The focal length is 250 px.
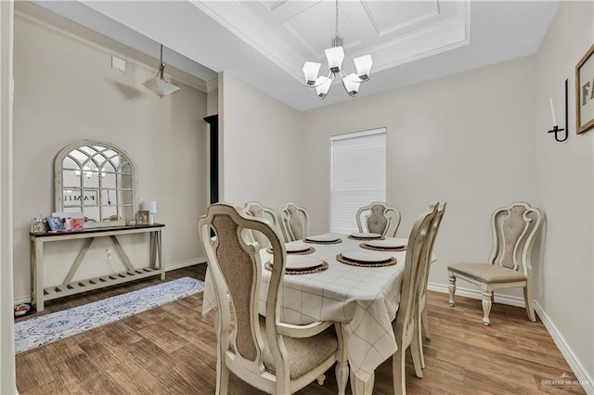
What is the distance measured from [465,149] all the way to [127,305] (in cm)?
419

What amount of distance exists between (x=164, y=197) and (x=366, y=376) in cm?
385

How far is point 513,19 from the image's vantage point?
216 centimetres

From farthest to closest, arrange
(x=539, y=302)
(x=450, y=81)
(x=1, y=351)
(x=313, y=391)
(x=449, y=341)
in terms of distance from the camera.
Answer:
(x=450, y=81)
(x=539, y=302)
(x=449, y=341)
(x=313, y=391)
(x=1, y=351)

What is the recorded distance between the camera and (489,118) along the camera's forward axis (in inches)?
111

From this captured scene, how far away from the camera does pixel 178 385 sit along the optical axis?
1519 mm

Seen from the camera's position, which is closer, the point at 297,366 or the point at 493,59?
the point at 297,366

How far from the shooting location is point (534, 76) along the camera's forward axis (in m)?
2.62

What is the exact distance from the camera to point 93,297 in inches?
114

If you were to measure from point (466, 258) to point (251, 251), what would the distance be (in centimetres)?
298

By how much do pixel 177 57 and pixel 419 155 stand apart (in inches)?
140

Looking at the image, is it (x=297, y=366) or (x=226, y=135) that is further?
(x=226, y=135)

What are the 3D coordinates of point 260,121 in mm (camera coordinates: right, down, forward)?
(-535, -1117, 3635)

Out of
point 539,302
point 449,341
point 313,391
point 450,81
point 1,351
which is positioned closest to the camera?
point 1,351

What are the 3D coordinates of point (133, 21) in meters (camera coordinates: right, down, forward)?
(-1.45, -1.56, 2.21)

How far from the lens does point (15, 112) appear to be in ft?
8.62

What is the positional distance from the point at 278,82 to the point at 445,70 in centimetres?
206

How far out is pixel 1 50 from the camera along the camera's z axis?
837 millimetres

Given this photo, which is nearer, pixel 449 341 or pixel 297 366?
pixel 297 366

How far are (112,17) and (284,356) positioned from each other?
2.91 metres

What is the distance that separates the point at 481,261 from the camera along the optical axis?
9.32 ft

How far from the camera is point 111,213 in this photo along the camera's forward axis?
338 centimetres

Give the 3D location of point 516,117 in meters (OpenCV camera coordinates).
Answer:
(2.36, -0.86, 2.68)
